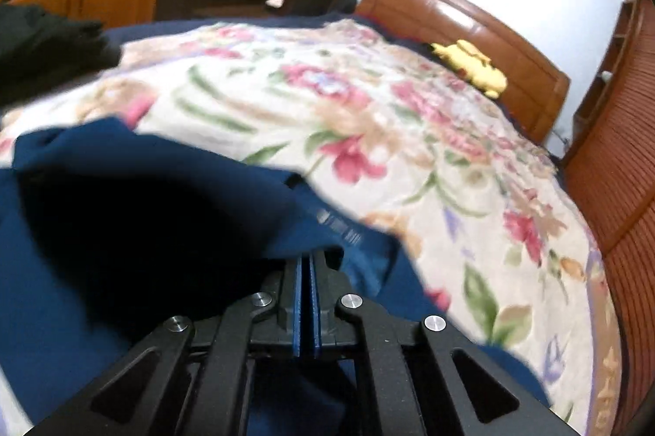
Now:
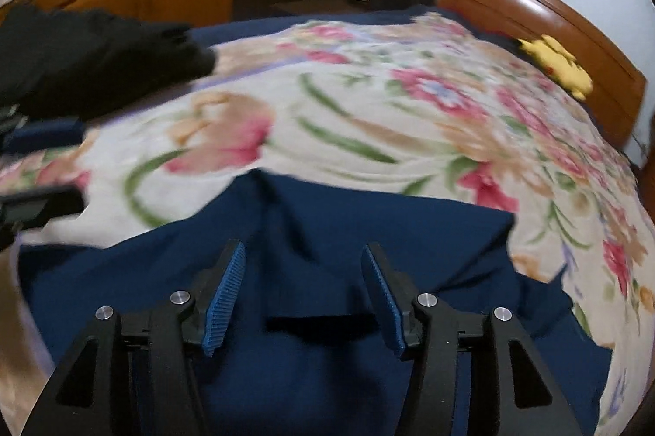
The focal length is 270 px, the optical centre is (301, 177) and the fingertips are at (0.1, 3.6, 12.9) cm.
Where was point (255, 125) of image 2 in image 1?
[140, 103]
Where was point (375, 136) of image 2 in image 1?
[243, 113]
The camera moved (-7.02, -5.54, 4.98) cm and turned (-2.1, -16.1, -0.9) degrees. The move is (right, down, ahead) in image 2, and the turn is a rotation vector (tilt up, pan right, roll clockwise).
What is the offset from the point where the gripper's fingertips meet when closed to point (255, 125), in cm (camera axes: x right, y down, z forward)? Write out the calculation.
Match in image 1: (140, 103)
Lens distortion: too large to triangulate
Estimated depth ≈ 30.6 cm
Right of the camera ≈ -5.4 cm
Down from the camera ≈ -6.1 cm
From the fingertips = (right, down, depth) - fingertips = (-5.4, -6.1, 30.6) - (0.1, 3.6, 12.9) = (-5.5, -9.7, 17.7) cm
Between the fingers? no
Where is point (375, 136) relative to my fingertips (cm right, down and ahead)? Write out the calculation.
Match in image 1: (243, 113)
Lens distortion: too large to triangulate
Estimated depth ≈ 32.3 cm
Right of the camera ≈ 9.1 cm
Down from the camera ≈ -5.0 cm
From the fingertips = (right, down, depth) - fingertips = (9.1, -5.0, 32.3) - (0.1, 3.6, 12.9) = (9.0, -8.6, 19.4) cm
Between the fingers? no
